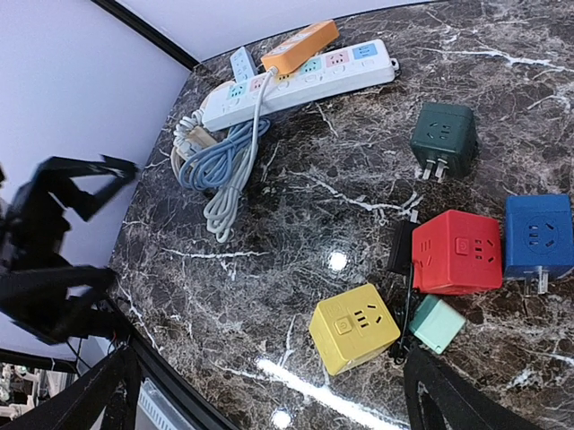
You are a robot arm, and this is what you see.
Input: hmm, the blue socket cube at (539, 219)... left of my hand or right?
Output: right
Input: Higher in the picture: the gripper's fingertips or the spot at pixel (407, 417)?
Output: the gripper's fingertips
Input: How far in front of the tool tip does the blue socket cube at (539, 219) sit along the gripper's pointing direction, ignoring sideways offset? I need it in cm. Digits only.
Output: 10.0
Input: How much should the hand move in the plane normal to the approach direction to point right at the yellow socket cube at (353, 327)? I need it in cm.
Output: 6.2 right; 10.2 down
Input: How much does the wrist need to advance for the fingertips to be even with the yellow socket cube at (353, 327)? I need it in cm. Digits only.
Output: 11.7
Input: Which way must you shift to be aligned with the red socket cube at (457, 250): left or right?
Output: right
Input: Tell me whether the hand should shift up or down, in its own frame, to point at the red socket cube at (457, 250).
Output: down
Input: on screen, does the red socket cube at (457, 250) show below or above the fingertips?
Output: above
